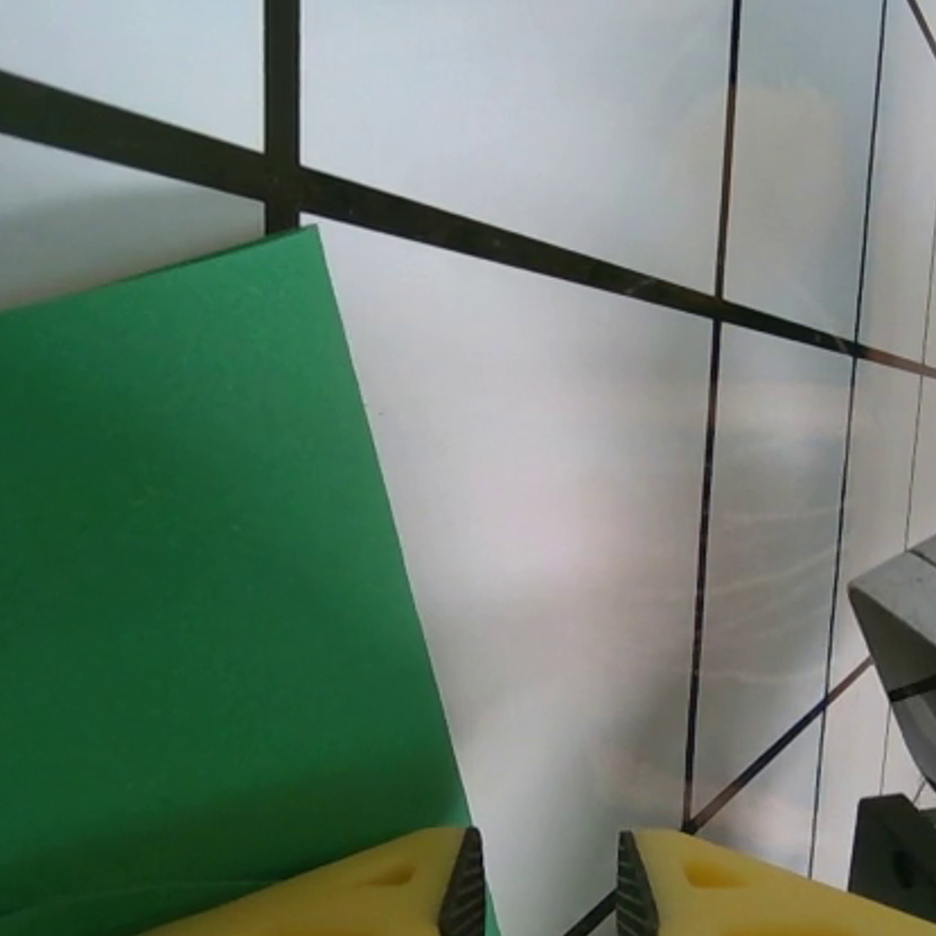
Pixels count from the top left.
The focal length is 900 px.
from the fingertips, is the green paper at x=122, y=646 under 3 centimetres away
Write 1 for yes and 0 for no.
0
